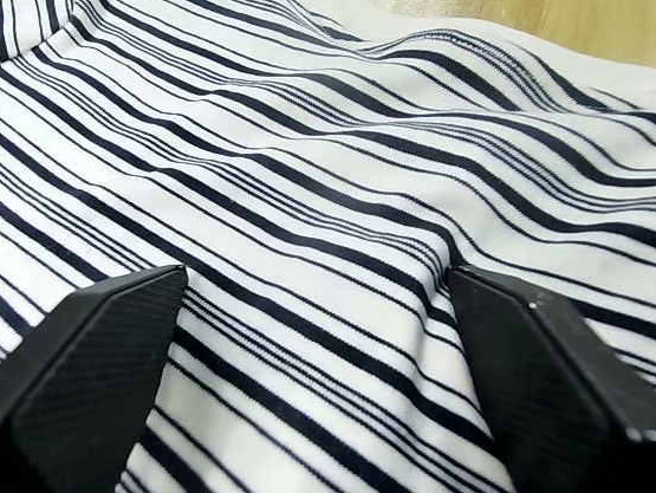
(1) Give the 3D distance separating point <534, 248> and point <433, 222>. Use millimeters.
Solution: ~27 millimeters
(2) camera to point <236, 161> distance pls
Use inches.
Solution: ~4.5 inches
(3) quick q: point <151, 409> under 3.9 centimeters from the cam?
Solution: no
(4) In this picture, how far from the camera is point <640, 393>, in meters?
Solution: ~0.050 meters
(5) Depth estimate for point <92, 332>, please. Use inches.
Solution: ~2.4 inches
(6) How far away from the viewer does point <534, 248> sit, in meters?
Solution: ~0.094 meters
